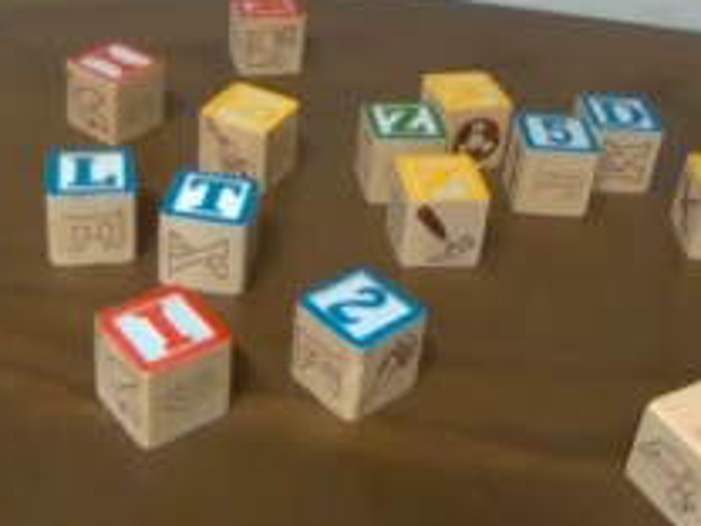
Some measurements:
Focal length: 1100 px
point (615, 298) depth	40.5 centimetres
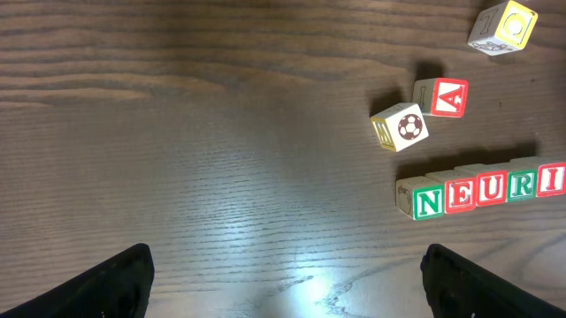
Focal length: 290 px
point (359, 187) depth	26.8 centimetres
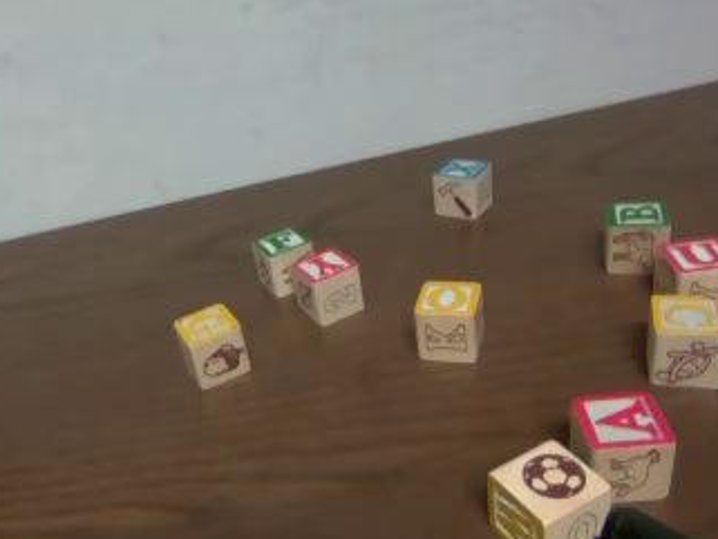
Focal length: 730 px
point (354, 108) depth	60.4 centimetres
